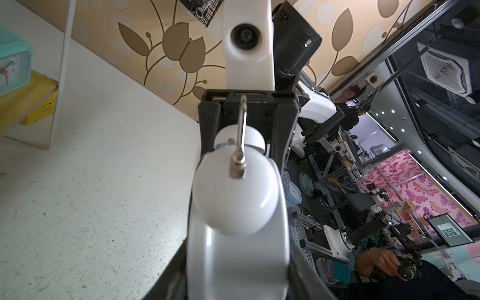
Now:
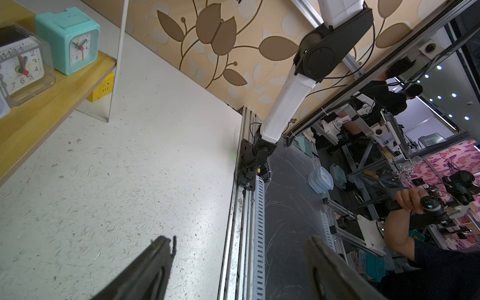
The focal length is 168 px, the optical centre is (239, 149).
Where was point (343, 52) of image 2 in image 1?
moved
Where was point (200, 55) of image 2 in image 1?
[168, 71]
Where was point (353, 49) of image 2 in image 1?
[313, 75]
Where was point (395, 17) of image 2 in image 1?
[345, 51]
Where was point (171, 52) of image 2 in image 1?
[134, 66]
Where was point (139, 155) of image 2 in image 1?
[90, 187]
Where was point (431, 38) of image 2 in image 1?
[373, 71]
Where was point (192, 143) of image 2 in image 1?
[156, 167]
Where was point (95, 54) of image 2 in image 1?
[27, 76]
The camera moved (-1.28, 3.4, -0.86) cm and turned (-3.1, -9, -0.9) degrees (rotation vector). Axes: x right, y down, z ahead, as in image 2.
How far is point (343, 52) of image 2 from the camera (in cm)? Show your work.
Match in image 1: it moved, so can't triangulate
Depth by eye ≈ 30.8 cm
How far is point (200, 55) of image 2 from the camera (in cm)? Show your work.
Match in image 1: (168, 71)
Lens distortion: small, but non-square pixels can throw off triangulation
Depth by eye ≈ 67.9 cm
